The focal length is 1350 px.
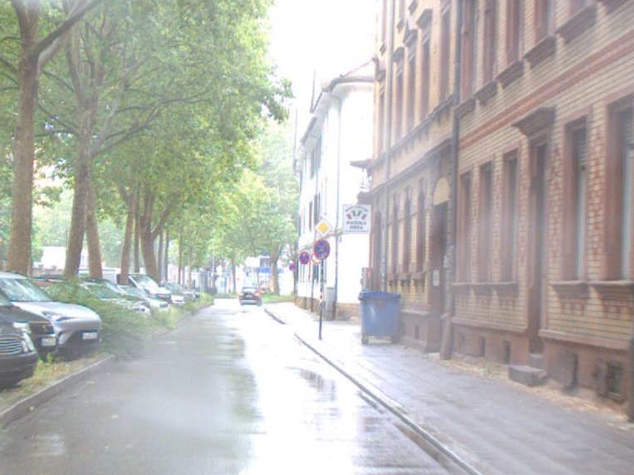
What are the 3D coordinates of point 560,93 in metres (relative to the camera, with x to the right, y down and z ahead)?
(3.45, -1.93, 19.29)

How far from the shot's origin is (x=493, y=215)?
82.2 feet

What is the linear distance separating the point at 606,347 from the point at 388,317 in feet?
60.5

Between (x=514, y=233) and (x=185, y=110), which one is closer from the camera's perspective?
(x=514, y=233)

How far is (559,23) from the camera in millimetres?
19522

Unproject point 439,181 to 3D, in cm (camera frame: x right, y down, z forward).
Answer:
(269, -117, 2979)

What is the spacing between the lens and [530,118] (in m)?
20.3

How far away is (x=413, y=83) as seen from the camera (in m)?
35.7

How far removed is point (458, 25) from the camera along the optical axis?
27.6 m

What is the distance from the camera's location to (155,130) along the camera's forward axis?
1842 inches

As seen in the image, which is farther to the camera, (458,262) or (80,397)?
(458,262)

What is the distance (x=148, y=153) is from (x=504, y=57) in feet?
91.6

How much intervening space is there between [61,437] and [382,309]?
22194 millimetres

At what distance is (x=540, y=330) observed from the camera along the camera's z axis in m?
20.8

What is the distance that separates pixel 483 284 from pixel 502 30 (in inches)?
170

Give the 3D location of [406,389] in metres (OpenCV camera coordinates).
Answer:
(1.29, 2.09, 19.51)

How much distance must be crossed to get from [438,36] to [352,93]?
91.2 ft

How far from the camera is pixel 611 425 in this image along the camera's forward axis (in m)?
14.5

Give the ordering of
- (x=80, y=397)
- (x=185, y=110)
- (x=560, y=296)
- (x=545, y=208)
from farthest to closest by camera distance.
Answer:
(x=185, y=110)
(x=545, y=208)
(x=560, y=296)
(x=80, y=397)

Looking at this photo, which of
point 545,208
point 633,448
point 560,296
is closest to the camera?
point 633,448

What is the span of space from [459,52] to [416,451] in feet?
51.5

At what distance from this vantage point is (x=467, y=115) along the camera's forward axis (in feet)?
88.0

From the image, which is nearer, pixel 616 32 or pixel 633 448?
pixel 633 448
